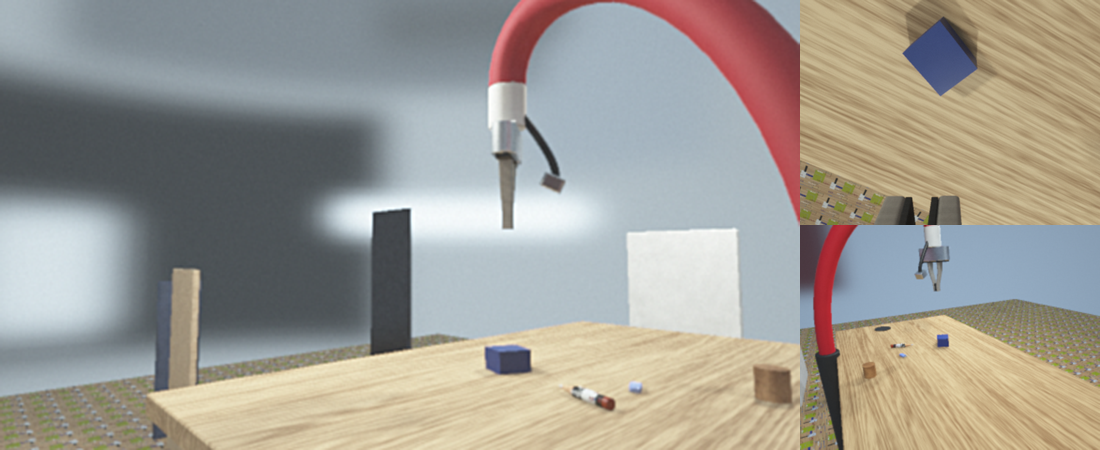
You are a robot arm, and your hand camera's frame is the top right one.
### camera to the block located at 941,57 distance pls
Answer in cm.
Somewhere near 25.9 centimetres.

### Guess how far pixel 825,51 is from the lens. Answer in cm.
The depth is 30.3 centimetres.

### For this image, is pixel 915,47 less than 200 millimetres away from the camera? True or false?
false

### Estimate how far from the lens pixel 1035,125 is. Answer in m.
0.328 metres from the camera.

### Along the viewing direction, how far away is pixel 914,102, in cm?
The depth is 32.5 centimetres.

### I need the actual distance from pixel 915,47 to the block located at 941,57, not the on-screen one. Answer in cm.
Somewhere around 2.7 centimetres.

